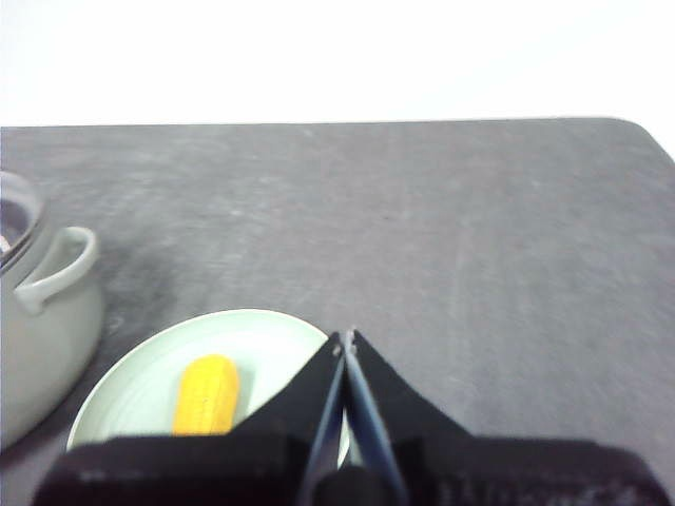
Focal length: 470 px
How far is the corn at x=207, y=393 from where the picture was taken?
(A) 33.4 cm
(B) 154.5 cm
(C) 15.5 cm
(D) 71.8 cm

(A)

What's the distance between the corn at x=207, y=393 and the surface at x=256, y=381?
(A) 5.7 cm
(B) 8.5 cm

(A)

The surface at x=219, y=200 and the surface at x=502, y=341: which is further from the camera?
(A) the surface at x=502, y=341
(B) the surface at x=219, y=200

(B)

